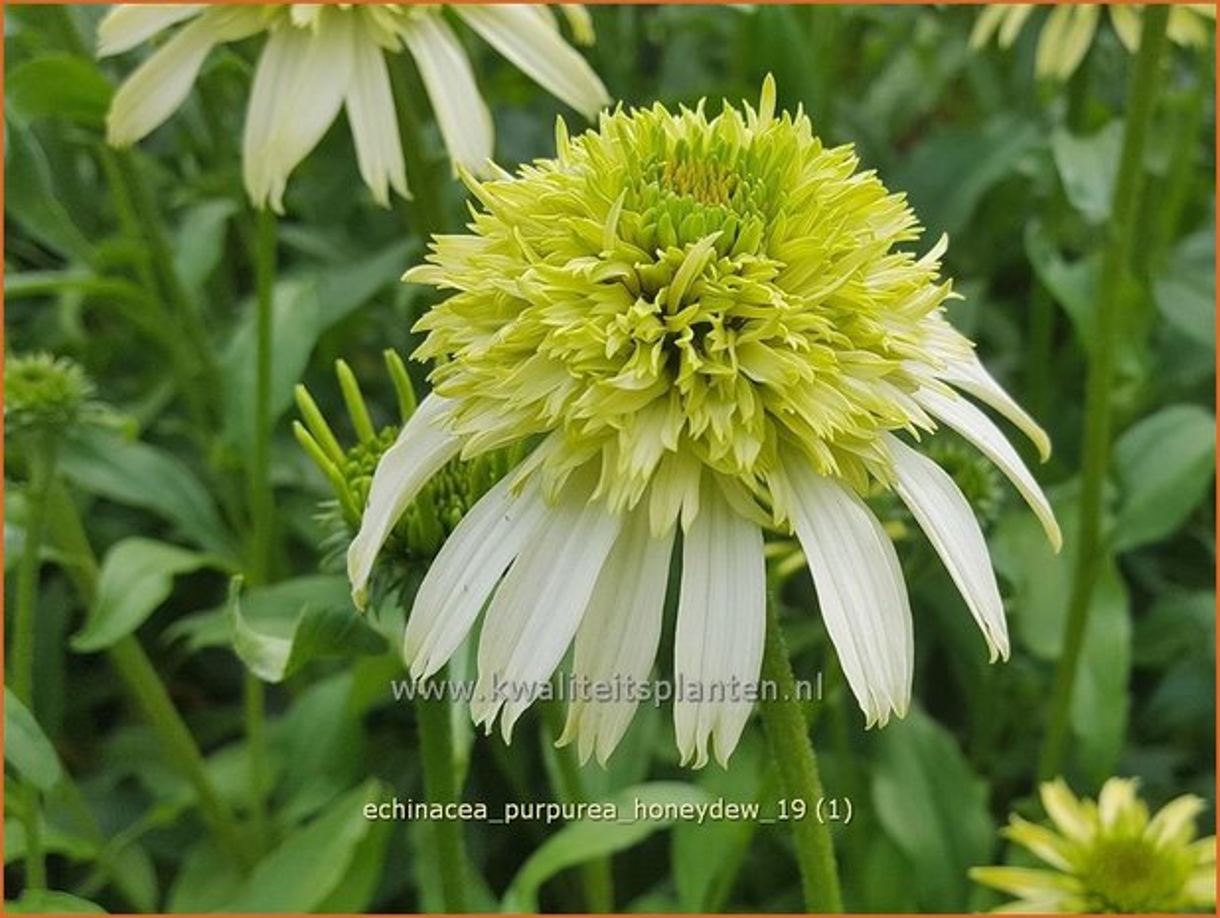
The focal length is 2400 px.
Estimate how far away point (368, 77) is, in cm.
34.2
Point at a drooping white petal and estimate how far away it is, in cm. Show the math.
Location: (717, 628)
Edge pixels: (701, 766), (717, 488)
Size in the image = √((717 - 701)² + (766 - 488)²) = 278 px
Actual size ≈ 2.8 cm
Depth = focal length · actual size / size in the image = 2400 · 2.8 / 278 = 24.2 cm
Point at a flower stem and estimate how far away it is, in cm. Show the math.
Location: (26, 636)
Edge pixels: (30, 889), (42, 435)
Size in the image = √((42 - 30)² + (889 - 435)²) = 454 px
Actual size ≈ 5.9 cm
Depth = focal length · actual size / size in the image = 2400 · 5.9 / 454 = 31.2 cm
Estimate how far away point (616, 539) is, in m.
0.250
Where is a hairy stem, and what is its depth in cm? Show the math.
Location: (800, 776)
Edge pixels: (768, 603), (828, 911)
Size in the image = √((828 - 768)² + (911 - 603)²) = 314 px
Actual size ≈ 3.5 cm
Depth = focal length · actual size / size in the image = 2400 · 3.5 / 314 = 26.8 cm
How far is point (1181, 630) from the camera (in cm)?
41.4
